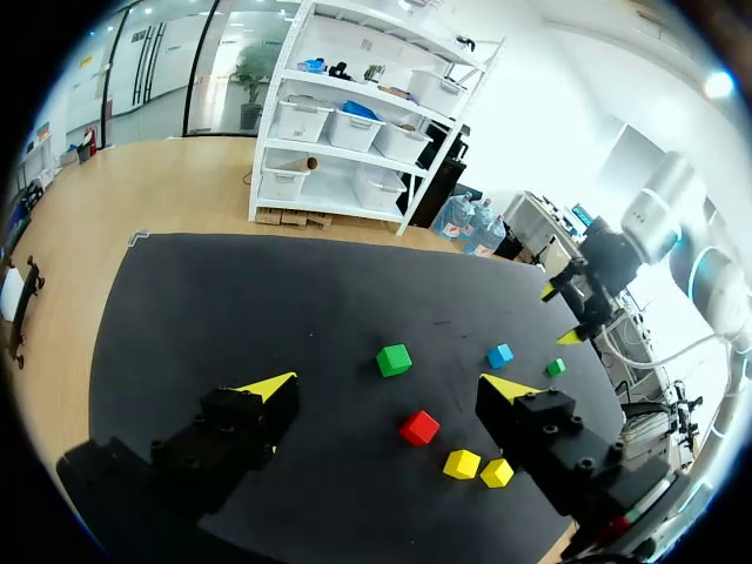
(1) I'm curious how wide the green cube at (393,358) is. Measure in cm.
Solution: 4.0 centimetres
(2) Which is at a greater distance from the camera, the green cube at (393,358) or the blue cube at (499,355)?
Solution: The blue cube
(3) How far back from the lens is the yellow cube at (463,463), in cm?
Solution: 22.7 centimetres
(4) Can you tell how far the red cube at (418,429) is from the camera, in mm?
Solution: 242 millimetres
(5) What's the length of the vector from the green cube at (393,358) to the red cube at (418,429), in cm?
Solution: 9.2 centimetres
